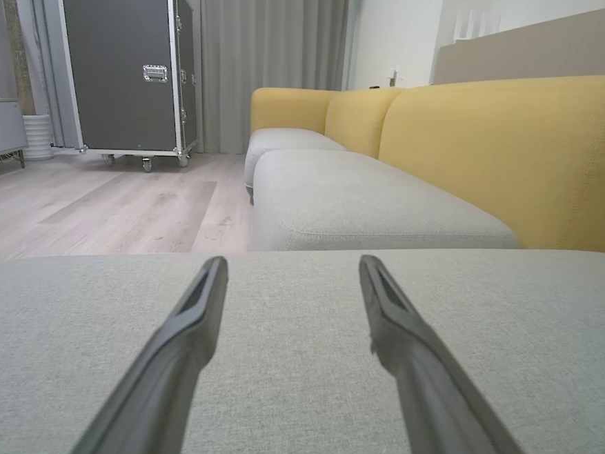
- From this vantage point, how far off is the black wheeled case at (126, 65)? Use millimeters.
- approximately 2210 mm
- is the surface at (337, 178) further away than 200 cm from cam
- no
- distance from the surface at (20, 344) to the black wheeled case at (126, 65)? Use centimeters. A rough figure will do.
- approximately 247 cm
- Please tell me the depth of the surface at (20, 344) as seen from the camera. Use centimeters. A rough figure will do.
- approximately 25 cm
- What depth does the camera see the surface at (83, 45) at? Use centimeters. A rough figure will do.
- approximately 213 cm
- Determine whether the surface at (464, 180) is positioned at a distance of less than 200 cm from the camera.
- yes
